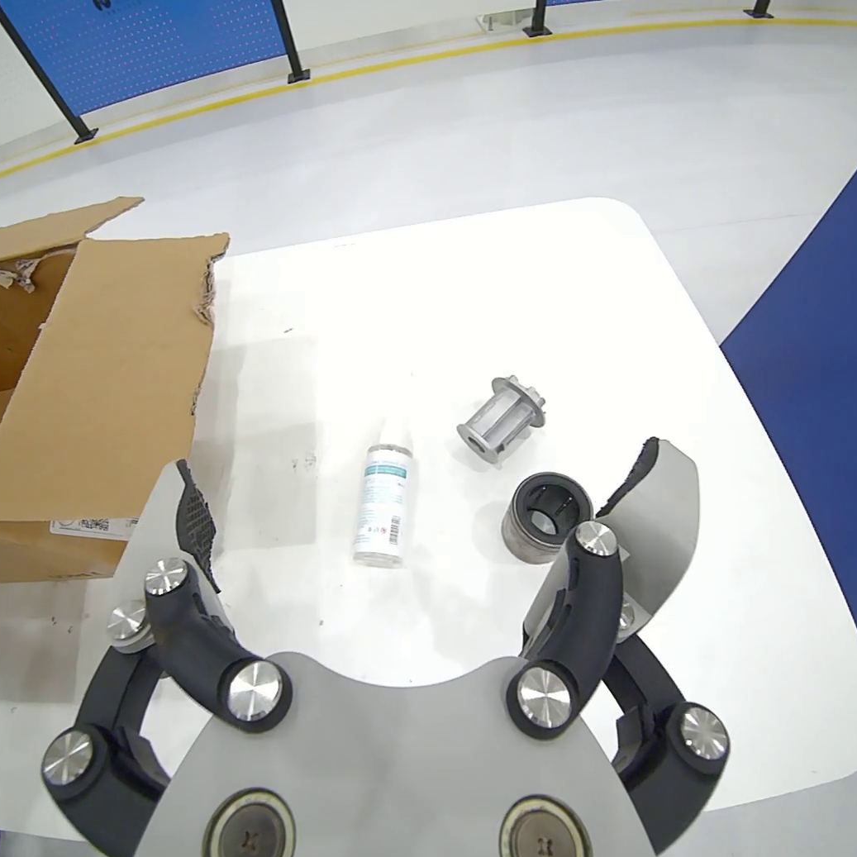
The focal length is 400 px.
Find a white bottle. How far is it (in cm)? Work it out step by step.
Pixel: (383, 505)
Edge pixels: (361, 481), (414, 488)
Span in the image = sqrt((414 - 361)^2 + (488 - 481)^2) = 53 px
True span: about 4.3 cm
Depth = focal length * true span / span in the image = 400 * 4.3 / 53 = 32.5 cm
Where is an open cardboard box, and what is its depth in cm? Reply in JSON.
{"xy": [74, 388], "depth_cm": 24.3}
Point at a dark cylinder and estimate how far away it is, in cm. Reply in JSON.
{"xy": [545, 516], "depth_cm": 28.2}
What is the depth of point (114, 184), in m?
1.961
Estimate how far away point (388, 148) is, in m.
1.802
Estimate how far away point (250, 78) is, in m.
2.292
